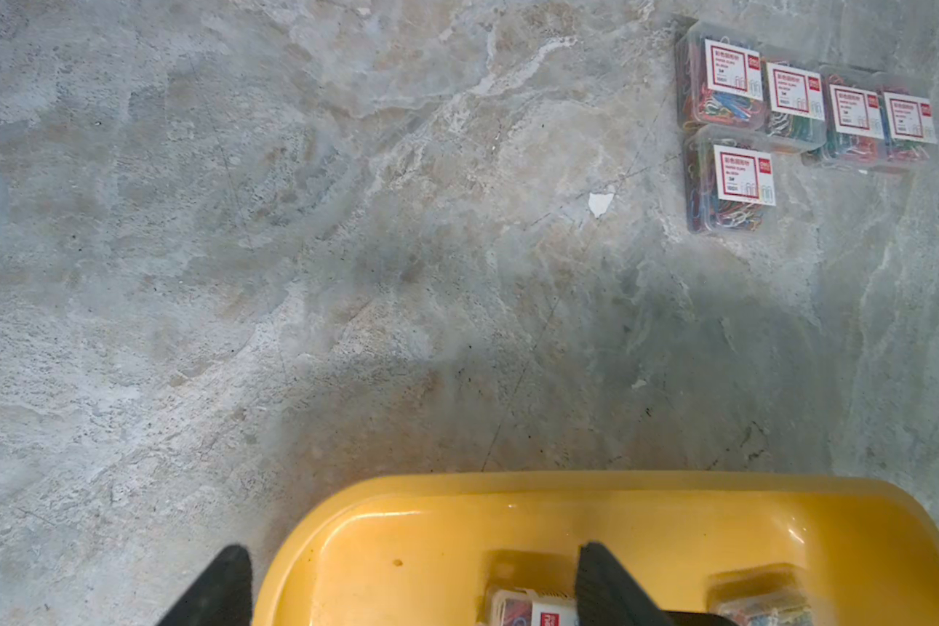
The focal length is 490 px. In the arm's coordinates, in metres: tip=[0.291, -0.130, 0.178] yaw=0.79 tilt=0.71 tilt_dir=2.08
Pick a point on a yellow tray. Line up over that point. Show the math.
Yellow tray: at (370, 605)
Spot straight below the gripper: (336, 456)
Offset right in the image ≈ 0.018 m
Offset up in the image ≈ -0.065 m
Image right, in the arm's axes = (cos(yaw), sin(yaw)) = (cos(0.79), sin(0.79)) = (0.704, 0.710)
Image up, in the arm's axes = (-sin(yaw), cos(yaw)) = (-0.710, 0.704)
Move = offset right × image right + offset up × image up = 0.018 × (0.704, 0.710) + (-0.065) × (-0.710, 0.704) = (0.059, -0.033) m
Goal = tip + move = (0.291, -0.130) + (0.059, -0.033) = (0.350, -0.163) m
Distance to move = √(0.059² + (-0.033)²) = 0.068 m
Lined up before moving (within 0.02 m)? 0.068 ≥ 0.02, so no
